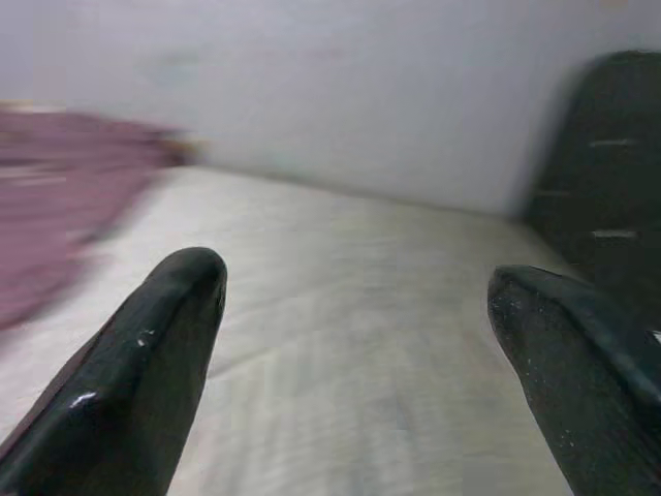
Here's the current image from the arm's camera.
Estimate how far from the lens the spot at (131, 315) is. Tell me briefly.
Somewhere near 2.7 inches.
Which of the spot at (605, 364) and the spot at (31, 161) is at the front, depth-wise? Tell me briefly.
The spot at (605, 364) is closest.
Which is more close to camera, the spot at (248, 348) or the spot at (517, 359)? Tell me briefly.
The spot at (517, 359) sits closer.
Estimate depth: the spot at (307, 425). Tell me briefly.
Approximately 20.6 inches.
